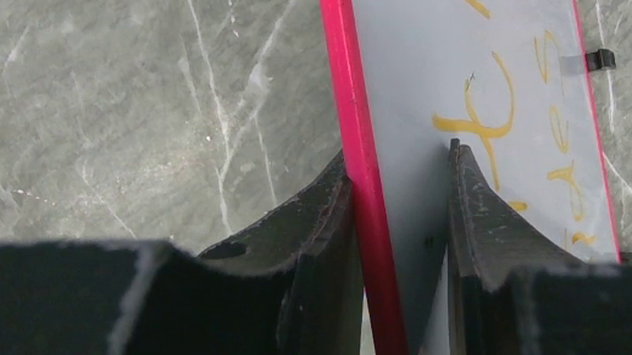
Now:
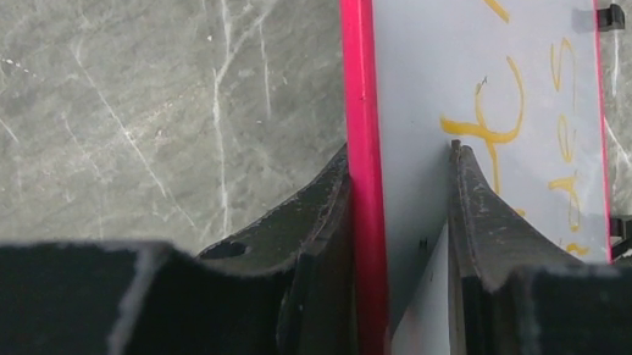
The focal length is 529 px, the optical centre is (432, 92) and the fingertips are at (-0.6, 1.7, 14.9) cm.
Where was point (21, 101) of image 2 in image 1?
[36, 228]
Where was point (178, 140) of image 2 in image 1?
[191, 242]
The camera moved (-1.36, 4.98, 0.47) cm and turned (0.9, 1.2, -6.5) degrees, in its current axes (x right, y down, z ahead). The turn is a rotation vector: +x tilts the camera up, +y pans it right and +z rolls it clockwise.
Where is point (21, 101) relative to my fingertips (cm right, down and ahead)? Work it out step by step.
In image 1: (36, 228)
Lens distortion: small
Corrected for the turn = (36, 228) rotated by (-0.9, -1.2, 6.5) degrees = (3, 192)
Disparity in y = 192 − 101 = 91 px
Pixels from centre = 192 − 92 = 100 px
Depth = (focal length × move down − pixels from centre × move ahead) / disparity = (529 × 4.98 − 100 × 0.47) / 91 = (2634.42 − 47) / 91 = 2587.42 / 91 = 28.4 cm
Right of the camera ≈ -22.4 cm
Down from the camera ≈ 0.5 cm
From the fingertips = (right, down, depth) − fingertips = (-22.4, 0.5, 28.4) − (-0.6, 1.7, 14.9) = (-21.8, -1.2, 13.5) cm
Is that point where the fingertips would close? no
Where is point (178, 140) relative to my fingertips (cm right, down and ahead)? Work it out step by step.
In image 1: (191, 242)
Lens distortion: small
Corrected for the turn = (191, 242) rotated by (-0.9, -1.2, 6.5) degrees = (160, 223)
Disparity in y = 223 − 140 = 83 px
Pixels from centre = 223 − 92 = 131 px
Depth = (focal length × move down − pixels from centre × move ahead) / disparity = (529 × 4.98 − 131 × 0.47) / 83 = (2634.42 − 61.57) / 83 = 2572.85 / 83 = 31.0 cm
Right of the camera = (x − centre x) × depth / focal length = (178 − 432) × 31.0 / 529 = -14.9 cm
Down from the camera = (y − centre y) × depth / focal length = (140 − 92) × 31.0 / 529 = 2.8 cm
From the fingertips = (right, down, depth) − fingertips = (-14.9, 2.8, 31.0) − (-0.6, 1.7, 14.9) = (-14.3, 1.1, 16.1) cm
Is that point where the fingertips would close? no
